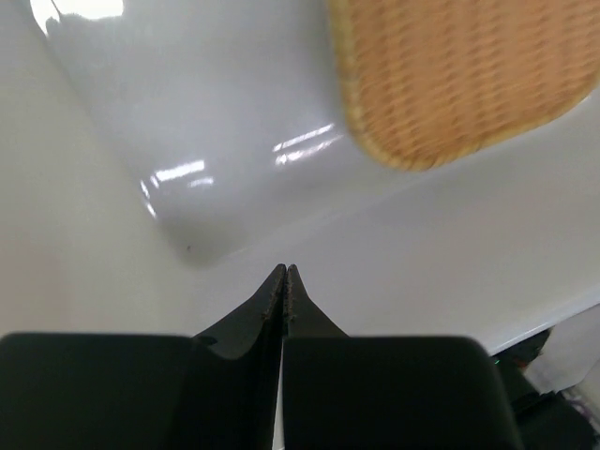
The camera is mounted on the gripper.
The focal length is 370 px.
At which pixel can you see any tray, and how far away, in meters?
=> x=459, y=75, 0.21 m
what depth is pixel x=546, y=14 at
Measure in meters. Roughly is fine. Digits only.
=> 0.20
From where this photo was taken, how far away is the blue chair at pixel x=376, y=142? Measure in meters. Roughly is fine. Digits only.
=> Not visible
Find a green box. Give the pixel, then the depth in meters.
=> Not in frame
